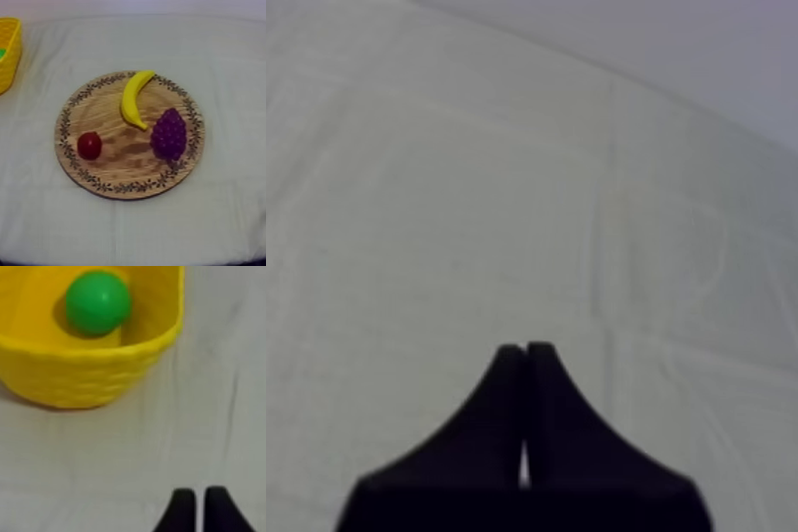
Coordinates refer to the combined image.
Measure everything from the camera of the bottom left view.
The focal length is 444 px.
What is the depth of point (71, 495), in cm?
39.8
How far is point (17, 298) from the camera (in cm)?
45.0
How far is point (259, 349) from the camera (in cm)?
54.1
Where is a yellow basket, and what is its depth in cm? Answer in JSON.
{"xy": [16, 348], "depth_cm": 32.1}
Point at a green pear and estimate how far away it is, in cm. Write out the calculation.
Position in the image: (97, 302)
Opposite edges: (74, 326), (120, 280)
Span in pixels = √((120 − 74)² + (326 − 280)²) = 65 px
Actual span ≈ 6.8 cm
Depth = focal length × actual span ÷ span in pixels = 444 × 6.8 ÷ 65 = 46.4 cm
